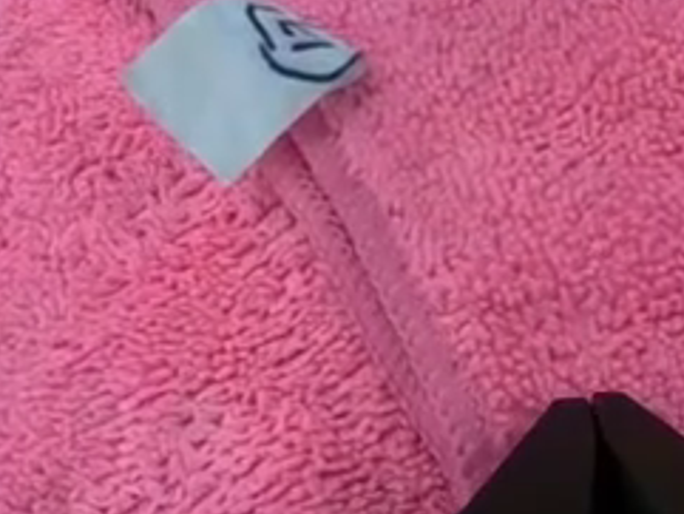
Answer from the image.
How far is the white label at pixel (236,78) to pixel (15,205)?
4.4 cm
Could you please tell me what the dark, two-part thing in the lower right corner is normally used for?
Gripping and holding things
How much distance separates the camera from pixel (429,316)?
12.3 cm
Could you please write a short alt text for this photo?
A pale tag with a dark printed mark lies on fluffy pink fabric beside a seam.
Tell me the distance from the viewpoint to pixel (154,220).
15.1 cm
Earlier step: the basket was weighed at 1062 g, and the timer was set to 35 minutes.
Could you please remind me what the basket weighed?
1062 g
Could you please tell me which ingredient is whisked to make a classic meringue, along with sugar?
Egg whites
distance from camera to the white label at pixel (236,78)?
14.5 cm
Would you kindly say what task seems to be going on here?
It looks like a soft, towel-like cloth is being handled, though the exact task isn't clear.
